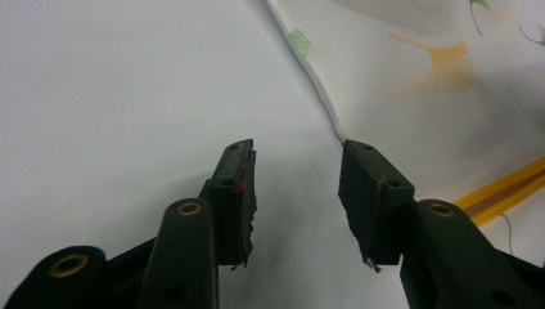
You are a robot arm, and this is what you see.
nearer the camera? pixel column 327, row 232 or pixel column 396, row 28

pixel column 327, row 232

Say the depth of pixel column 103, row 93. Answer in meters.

0.150

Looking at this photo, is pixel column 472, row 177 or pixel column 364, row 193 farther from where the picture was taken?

pixel column 472, row 177

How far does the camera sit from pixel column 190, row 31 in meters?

0.183

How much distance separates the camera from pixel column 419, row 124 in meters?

0.166

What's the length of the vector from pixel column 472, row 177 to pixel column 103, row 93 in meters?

0.209

